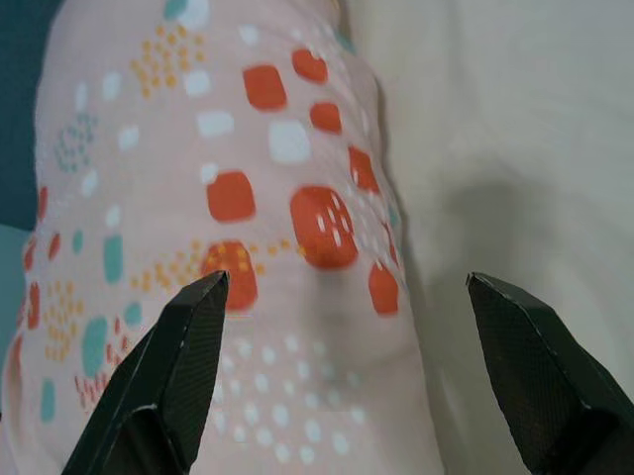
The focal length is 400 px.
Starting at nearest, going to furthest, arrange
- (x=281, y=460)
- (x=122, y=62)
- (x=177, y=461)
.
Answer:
(x=177, y=461) → (x=281, y=460) → (x=122, y=62)

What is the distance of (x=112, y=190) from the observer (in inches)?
8.30

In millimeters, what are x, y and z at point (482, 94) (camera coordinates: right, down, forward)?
(115, -93, 272)

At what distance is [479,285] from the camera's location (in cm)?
10.6

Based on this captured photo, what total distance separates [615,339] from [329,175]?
0.169 meters

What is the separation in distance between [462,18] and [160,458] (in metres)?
0.326

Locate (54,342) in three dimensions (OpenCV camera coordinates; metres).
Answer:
(-0.144, 0.062, 0.225)

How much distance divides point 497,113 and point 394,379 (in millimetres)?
186

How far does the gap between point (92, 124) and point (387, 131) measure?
7.64 inches

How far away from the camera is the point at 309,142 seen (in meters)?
0.207

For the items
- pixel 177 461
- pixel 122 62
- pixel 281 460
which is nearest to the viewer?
pixel 177 461

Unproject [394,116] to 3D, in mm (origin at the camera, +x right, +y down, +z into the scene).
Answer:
(61, -86, 300)

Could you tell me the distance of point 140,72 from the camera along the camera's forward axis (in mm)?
214

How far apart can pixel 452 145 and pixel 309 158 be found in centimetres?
12.1

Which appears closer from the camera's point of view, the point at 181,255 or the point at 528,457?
the point at 528,457

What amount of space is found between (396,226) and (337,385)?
0.113m

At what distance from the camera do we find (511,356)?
0.088 metres

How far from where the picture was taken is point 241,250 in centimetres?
18.4

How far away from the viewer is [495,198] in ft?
0.825

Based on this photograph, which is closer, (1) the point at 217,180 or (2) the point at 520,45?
(1) the point at 217,180

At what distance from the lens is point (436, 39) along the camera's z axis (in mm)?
299

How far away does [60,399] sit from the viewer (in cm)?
21.4

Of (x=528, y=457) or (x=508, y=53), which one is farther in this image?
(x=508, y=53)
